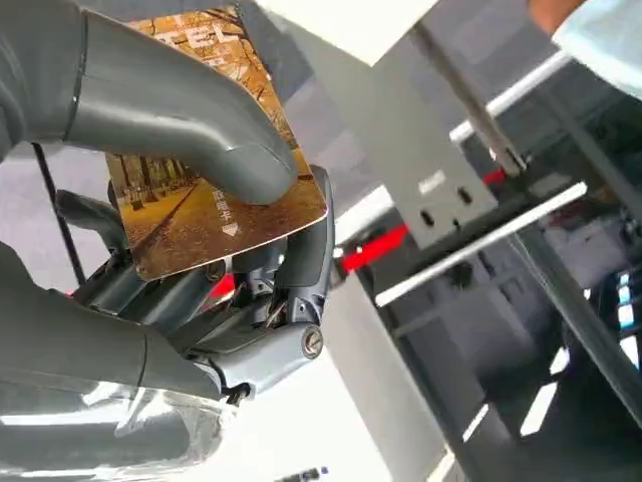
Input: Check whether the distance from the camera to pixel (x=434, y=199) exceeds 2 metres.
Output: no
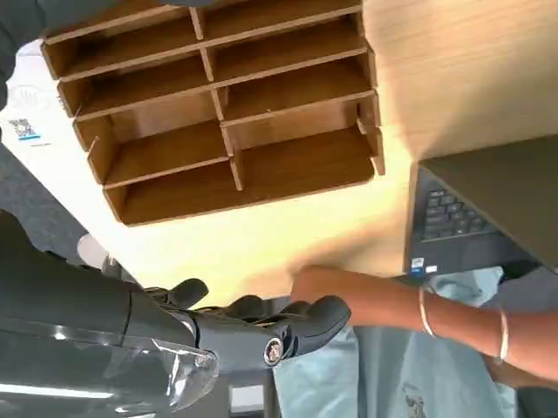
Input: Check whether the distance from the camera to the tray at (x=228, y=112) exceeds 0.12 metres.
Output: yes
